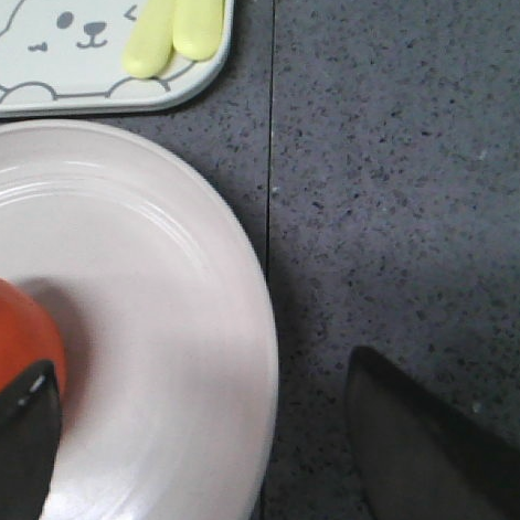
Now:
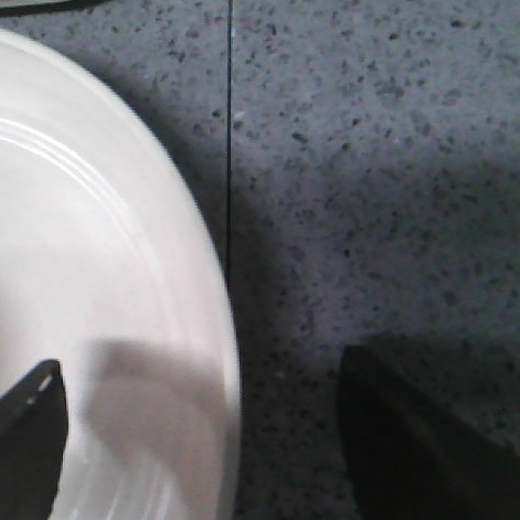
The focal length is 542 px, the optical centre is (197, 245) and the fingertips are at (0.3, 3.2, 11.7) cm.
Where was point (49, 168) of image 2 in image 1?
[142, 220]
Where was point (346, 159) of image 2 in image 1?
[349, 220]
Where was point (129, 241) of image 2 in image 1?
[200, 271]
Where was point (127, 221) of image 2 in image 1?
[198, 258]
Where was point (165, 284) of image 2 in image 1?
[224, 300]
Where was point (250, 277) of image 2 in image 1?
[282, 299]
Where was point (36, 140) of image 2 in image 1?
[135, 202]
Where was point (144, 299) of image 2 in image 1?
[208, 311]
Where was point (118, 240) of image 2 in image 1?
[191, 271]
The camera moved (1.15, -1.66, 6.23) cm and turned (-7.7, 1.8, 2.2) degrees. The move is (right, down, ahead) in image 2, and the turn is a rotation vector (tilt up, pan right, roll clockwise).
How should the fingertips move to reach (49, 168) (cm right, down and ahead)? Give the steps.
In image 1: (142, 220)
Lens distortion: small
With the camera's turn undone = (142, 220) rotated by (7.7, -1.8, -2.2) degrees = (121, 148)
Parallax in x = 121 - 49 = 72 px
Pixels from centre = 121 - 197 = -76 px
Depth = (focal length * move right - pixels from centre * move ahead) / parallax = (542 * 1.15 - (-76) * 6.23) / 72 = (623.3 - (-473.48)) / 72 = 1096.78 / 72 = 15.2 cm
Right of the camera = (x - centre x) * depth / focal length = (49 - 197) * 15.2 / 542 = -4.2 cm
Down from the camera = (y - centre y) * depth / focal length = (168 - 245) * 15.2 / 542 = -2.2 cm
Offset = (right, down, depth) - fingertips = (-4.2, -2.2, 15.2) - (0.3, 3.2, 11.7) = (-4.5, -5.4, 3.5) cm
Would the fingertips close on that exact spot? no
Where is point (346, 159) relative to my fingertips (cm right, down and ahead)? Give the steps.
In image 1: (349, 220)
Lens distortion: small
With the camera's turn undone = (349, 220) rotated by (7.7, -1.8, -2.2) degrees = (331, 141)
Parallax in y = 141 - 159 = -18 px
Pixels from centre = 141 - 245 = -104 px
Depth = (focal length * move down - pixels from centre * move ahead) / parallax = (542 * (-1.66) - (-104) * 6.23) / (-18) = (-899.72 - (-647.92)) / (-18) = -251.8 / (-18) = 14.0 cm
Right of the camera = (x - centre x) * depth / focal length = (346 - 197) * 14.0 / 542 = 3.8 cm
Down from the camera = (y - centre y) * depth / focal length = (159 - 245) * 14.0 / 542 = -2.2 cm
Offset = (right, down, depth) - fingertips = (3.8, -2.2, 14.0) - (0.3, 3.2, 11.7) = (3.5, -5.4, 2.3) cm
Would the fingertips close on that exact spot? no
